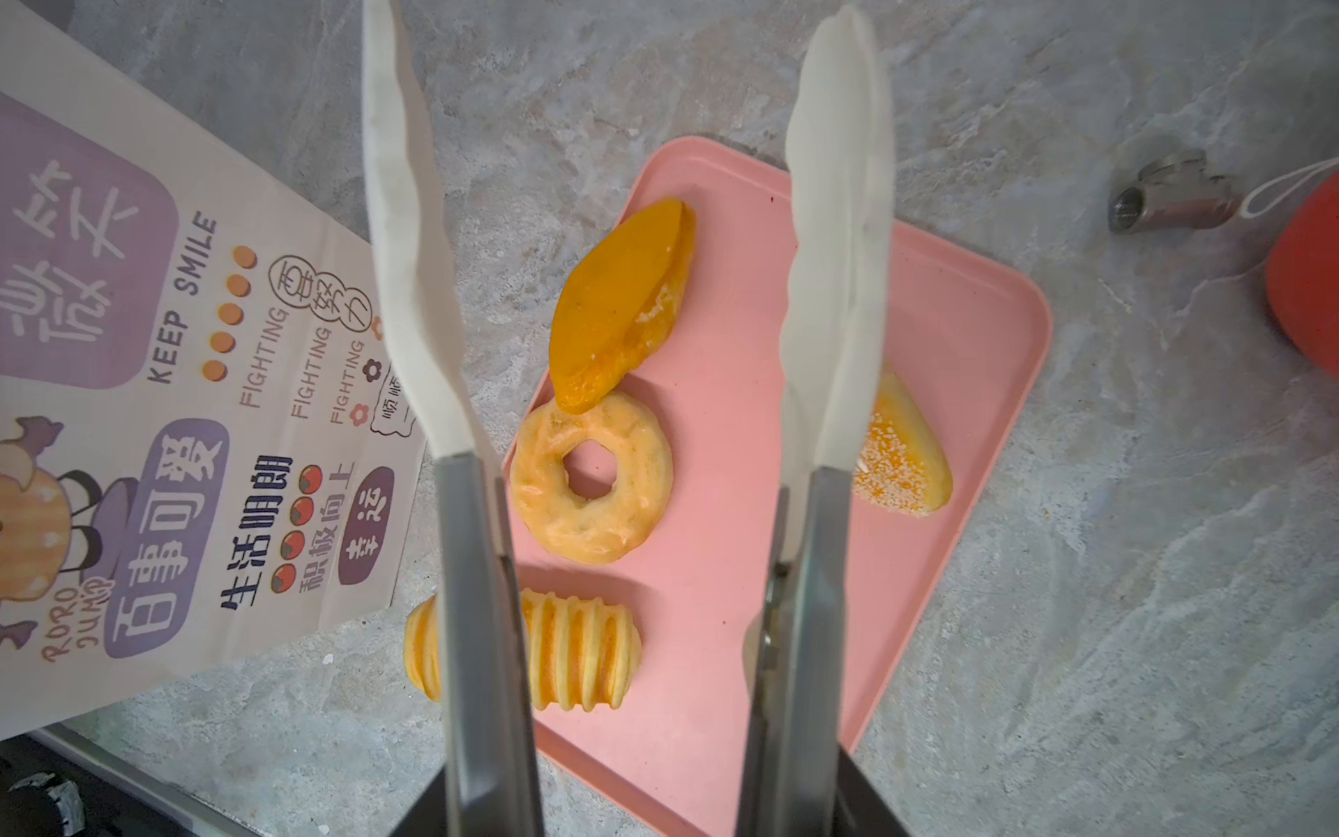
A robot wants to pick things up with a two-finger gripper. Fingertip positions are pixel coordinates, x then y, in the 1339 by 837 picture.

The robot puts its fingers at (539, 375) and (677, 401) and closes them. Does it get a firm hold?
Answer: No

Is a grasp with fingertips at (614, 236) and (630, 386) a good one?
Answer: No

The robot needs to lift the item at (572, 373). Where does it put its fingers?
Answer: [[554, 294], [693, 326]]

